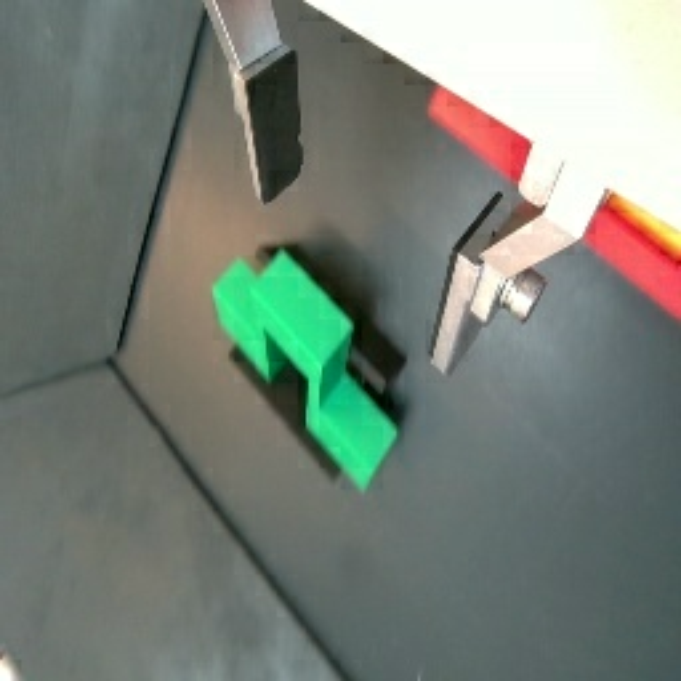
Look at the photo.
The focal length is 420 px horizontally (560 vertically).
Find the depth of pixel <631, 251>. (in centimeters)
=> 19.9 cm, roughly.
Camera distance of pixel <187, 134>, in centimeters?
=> Approximately 38.0 cm.
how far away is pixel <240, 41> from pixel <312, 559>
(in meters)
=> Best guess: 0.349 m.
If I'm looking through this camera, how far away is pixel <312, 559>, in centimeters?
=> Around 39.5 cm.
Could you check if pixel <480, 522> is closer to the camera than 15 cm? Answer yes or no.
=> no
